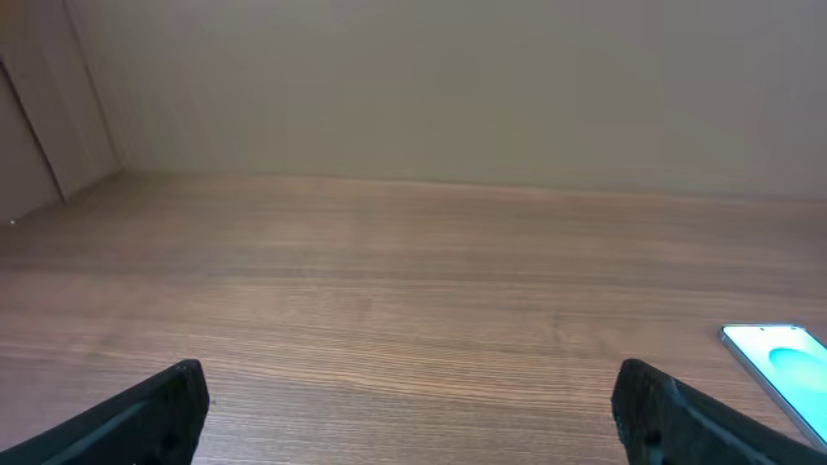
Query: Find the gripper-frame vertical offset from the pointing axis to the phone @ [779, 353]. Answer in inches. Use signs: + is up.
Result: -6.2
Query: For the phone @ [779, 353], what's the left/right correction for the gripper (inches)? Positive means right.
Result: +11.4
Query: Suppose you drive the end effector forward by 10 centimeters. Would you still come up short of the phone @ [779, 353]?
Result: Yes.
